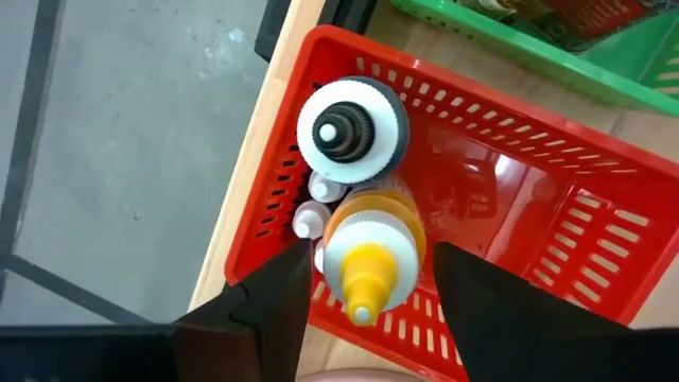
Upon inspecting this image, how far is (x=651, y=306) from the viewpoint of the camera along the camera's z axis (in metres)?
0.18

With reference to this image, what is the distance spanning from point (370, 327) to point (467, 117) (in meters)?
0.10

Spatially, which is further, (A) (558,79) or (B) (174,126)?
(B) (174,126)

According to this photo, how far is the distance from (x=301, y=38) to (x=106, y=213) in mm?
1259

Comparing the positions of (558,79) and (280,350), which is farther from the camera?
(558,79)

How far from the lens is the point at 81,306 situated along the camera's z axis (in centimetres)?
124.2

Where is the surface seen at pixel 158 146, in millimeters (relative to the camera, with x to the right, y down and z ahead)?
(-587, -151, 1090)

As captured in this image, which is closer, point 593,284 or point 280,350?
point 280,350

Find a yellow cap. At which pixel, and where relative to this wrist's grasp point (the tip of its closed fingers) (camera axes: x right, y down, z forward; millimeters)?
(371, 255), offset (-3, -3, -21)

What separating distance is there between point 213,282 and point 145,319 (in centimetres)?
123.3

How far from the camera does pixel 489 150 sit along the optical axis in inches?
6.96

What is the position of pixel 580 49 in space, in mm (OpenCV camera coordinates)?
(109, -67, 156)

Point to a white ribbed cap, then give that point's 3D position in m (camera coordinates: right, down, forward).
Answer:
(387,127), at (0.012, -0.017, 0.090)

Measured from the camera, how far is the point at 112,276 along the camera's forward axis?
1198 millimetres

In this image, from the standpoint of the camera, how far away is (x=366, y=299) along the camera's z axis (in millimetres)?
79

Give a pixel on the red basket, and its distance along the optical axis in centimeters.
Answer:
(553, 222), 17.7 centimeters

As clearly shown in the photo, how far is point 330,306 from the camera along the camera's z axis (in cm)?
15.5

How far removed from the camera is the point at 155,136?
1086mm

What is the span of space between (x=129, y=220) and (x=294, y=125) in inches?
48.31

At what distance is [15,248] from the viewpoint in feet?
4.08
